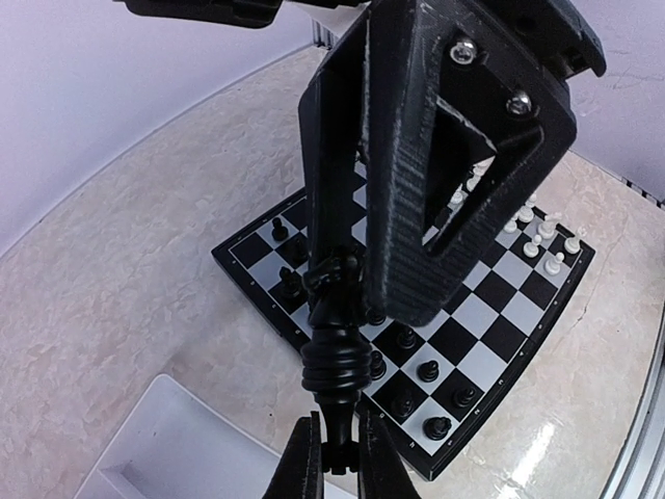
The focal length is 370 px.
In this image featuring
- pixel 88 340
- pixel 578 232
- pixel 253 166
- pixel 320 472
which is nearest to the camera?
pixel 320 472

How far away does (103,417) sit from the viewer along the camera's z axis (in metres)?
0.26

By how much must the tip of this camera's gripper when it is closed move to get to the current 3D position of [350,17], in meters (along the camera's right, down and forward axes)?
(0.005, -0.136, 0.022)

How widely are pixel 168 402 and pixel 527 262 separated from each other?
1.140 ft

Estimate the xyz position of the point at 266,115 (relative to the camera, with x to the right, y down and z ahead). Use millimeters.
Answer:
(-98, -195, 505)

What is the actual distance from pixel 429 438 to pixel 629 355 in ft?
0.73

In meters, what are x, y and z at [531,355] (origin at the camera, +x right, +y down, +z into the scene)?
(0.164, 0.087, 0.266)

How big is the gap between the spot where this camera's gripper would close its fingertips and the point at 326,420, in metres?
0.01

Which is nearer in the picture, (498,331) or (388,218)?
(388,218)

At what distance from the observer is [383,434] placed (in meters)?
0.08

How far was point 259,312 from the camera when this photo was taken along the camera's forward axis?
0.31 meters

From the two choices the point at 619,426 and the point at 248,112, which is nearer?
the point at 619,426

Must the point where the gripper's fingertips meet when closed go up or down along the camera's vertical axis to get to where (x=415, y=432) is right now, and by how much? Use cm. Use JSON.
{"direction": "down", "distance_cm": 8.2}

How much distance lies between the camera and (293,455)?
0.07m

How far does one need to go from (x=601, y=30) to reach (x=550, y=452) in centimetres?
51.9

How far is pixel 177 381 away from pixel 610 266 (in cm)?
45.3

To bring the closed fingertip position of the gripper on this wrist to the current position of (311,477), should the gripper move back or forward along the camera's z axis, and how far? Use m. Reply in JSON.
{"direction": "back", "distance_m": 0.030}

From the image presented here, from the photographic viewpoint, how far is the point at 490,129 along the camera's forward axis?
8.9 centimetres

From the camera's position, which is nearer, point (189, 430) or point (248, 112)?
point (189, 430)

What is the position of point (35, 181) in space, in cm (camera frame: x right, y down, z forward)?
(-44.3, -10.2, 41.3)

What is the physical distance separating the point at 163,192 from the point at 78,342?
0.688 feet

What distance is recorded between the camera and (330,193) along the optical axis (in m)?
0.11

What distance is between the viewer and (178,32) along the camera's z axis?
472 millimetres

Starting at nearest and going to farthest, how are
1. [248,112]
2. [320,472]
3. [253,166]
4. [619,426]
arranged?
[320,472] < [619,426] < [253,166] < [248,112]

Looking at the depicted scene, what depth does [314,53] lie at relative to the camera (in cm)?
63.0

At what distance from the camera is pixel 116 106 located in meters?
0.47

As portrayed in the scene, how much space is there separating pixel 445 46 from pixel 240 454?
0.29m
